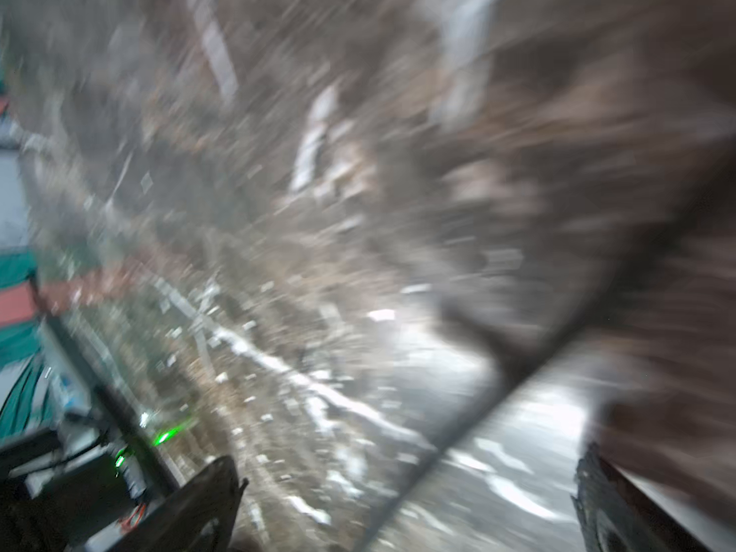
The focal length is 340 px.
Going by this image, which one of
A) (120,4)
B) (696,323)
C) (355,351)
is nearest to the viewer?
(696,323)

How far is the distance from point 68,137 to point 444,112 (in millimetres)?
336

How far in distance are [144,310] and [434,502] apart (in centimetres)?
25.9

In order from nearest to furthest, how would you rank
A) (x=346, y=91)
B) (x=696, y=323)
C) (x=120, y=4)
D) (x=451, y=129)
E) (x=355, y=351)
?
(x=696, y=323), (x=451, y=129), (x=346, y=91), (x=355, y=351), (x=120, y=4)

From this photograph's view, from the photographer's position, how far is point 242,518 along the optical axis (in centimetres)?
26.1

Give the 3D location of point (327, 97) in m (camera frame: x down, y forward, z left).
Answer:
(-0.063, 0.130, 0.015)

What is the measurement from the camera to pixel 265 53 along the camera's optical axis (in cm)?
14.5

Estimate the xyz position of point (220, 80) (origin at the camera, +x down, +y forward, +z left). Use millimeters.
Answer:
(-85, 167, 68)

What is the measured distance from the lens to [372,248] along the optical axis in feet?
0.430

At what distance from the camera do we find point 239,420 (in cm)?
22.9

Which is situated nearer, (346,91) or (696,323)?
(696,323)

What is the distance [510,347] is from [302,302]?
98 mm

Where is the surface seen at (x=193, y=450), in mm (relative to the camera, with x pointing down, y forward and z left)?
(133, 290, 140)

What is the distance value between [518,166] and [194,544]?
0.394 feet

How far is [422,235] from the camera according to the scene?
4.57 inches

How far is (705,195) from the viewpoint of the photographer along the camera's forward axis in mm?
68

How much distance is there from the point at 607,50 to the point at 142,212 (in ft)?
0.901

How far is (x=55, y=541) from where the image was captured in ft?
1.008

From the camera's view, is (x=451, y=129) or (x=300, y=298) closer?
(x=451, y=129)

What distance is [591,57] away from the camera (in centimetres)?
7.7

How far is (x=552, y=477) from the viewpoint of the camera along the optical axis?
0.104 metres

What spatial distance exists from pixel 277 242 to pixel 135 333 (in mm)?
219

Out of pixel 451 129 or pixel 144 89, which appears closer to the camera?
pixel 451 129
